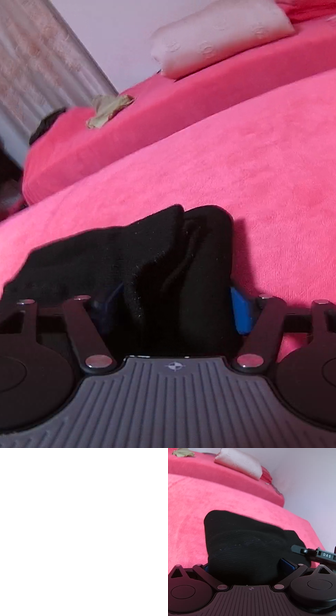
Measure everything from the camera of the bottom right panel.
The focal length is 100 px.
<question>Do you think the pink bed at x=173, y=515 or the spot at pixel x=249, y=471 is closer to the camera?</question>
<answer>It's the pink bed at x=173, y=515.</answer>
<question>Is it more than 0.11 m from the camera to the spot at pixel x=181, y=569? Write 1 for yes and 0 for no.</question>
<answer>0</answer>
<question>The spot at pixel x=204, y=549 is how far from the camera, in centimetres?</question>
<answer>I'd say 16.1 cm.</answer>
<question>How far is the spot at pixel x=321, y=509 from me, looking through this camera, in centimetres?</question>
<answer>82.3 cm or so.</answer>
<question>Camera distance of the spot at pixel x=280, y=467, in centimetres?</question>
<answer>The camera is 130.8 cm from the spot at pixel x=280, y=467.</answer>
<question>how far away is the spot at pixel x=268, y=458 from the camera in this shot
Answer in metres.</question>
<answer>1.237 m, roughly.</answer>
